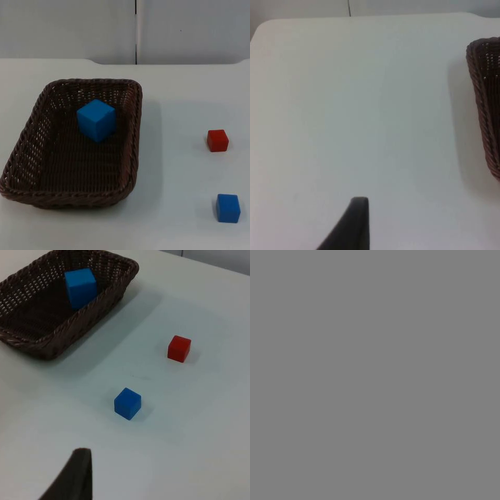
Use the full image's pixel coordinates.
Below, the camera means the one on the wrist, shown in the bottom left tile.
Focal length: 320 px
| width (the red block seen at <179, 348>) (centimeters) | 3.5 |
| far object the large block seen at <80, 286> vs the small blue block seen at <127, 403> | large block |
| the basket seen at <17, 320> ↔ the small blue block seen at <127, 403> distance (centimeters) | 29.4 |
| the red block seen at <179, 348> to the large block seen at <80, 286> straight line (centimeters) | 21.3 |
